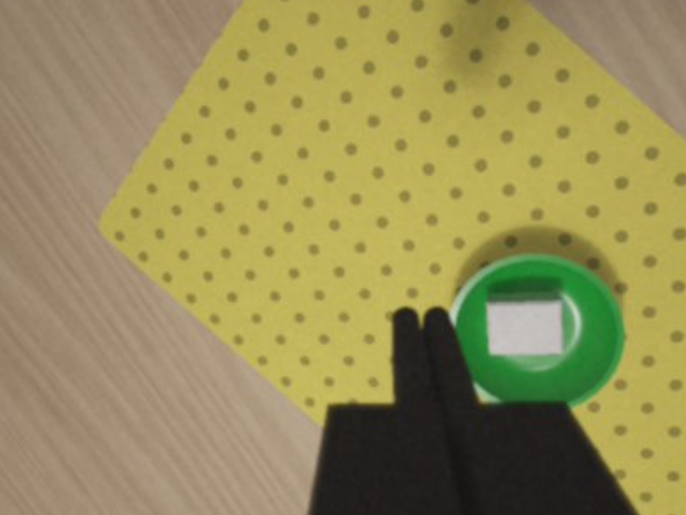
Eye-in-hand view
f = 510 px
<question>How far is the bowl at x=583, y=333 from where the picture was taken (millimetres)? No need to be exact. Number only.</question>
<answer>236</answer>
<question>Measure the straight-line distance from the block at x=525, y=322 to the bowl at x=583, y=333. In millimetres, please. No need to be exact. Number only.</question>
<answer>35</answer>
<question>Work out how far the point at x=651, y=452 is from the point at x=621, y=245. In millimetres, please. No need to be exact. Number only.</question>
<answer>108</answer>
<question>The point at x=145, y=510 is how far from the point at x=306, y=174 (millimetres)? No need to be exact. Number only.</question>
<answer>241</answer>
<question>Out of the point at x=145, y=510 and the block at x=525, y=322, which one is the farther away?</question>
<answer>point at x=145, y=510</answer>
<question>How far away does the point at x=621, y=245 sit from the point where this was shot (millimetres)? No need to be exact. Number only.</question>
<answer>225</answer>
